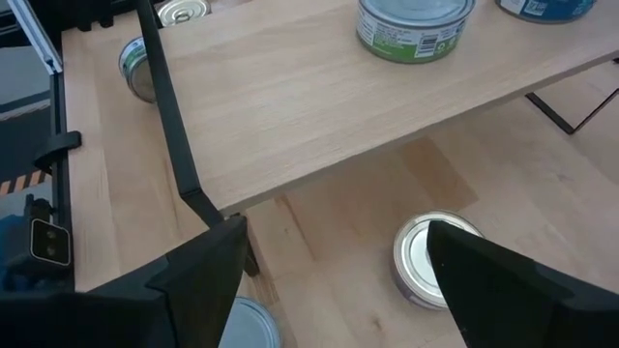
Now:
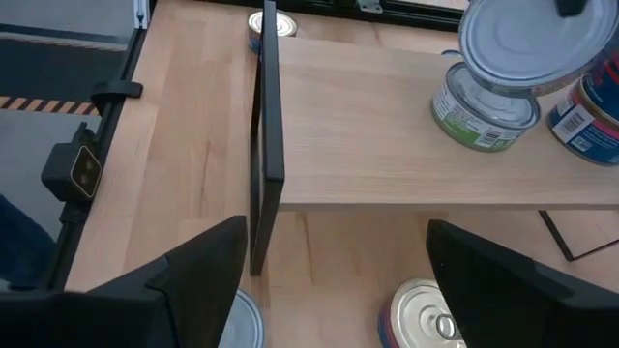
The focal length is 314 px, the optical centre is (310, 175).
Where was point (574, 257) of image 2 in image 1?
[574, 128]
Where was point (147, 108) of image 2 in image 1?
[92, 153]
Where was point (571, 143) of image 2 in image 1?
[524, 12]
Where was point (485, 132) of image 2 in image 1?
[420, 41]
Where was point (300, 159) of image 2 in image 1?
[229, 152]
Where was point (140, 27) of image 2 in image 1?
[55, 72]
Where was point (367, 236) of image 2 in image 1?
[354, 192]
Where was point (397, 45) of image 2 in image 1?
out of view
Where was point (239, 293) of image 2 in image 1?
[239, 299]
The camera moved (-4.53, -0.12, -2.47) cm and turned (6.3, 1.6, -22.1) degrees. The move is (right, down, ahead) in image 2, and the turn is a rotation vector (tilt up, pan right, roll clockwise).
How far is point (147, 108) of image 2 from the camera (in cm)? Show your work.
Match in image 1: (92, 153)
Lens distortion: small
Corrected for the turn = (92, 153) rotated by (-6.3, -1.6, 22.1) degrees = (101, 104)
Disparity in x = 101 - 147 = -46 px
Pixels from centre = 101 - 310 = -209 px
Depth = (focal length * move right - pixels from centre * move ahead) / disparity = (314 * (-4.53) - (-209) * (-2.47)) / (-46) = (-1422.42 - 516.23) / (-46) = -1938.65 / (-46) = 42.1 cm
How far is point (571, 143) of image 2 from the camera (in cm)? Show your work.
Match in image 1: (524, 12)
Lens distortion: small
Corrected for the turn = (524, 12) rotated by (-6.3, -1.6, 22.1) degrees = (541, 140)
Disparity in x = 541 - 571 = -30 px
Pixels from centre = 541 - 310 = 231 px
Depth = (focal length * move right - pixels from centre * move ahead) / disparity = (314 * (-4.53) - 231 * (-2.47)) / (-30) = (-1422.42 - (-570.57)) / (-30) = -851.85 / (-30) = 28.4 cm
